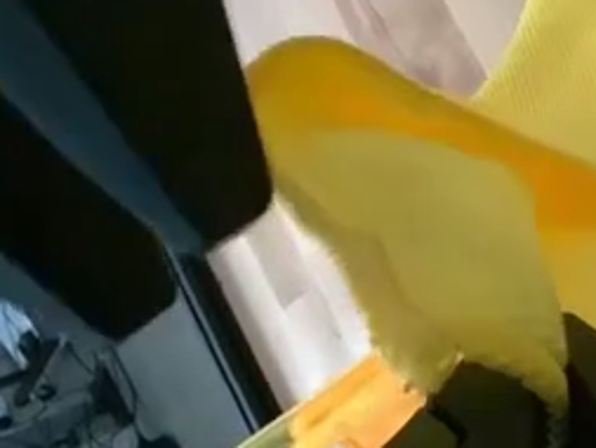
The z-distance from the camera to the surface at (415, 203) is 4.5 in.
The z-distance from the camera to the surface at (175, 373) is 109.1 in.
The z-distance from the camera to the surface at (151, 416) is 118.0 in.
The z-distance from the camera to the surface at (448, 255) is 4.2 in.
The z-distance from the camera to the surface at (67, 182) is 3.5 in.
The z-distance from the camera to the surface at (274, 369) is 19.7 in.
